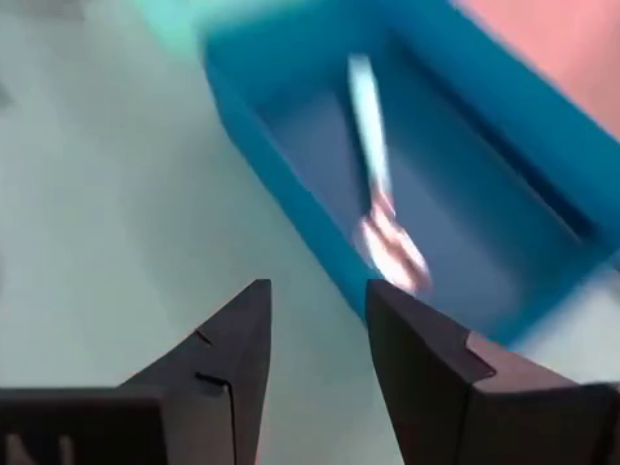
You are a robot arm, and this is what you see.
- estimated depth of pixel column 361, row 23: 0.336 meters
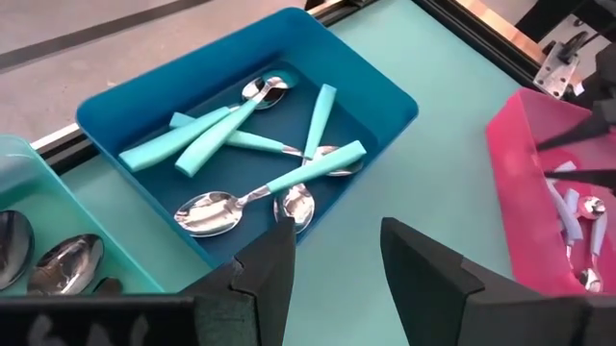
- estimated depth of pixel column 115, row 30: 1.378 meters
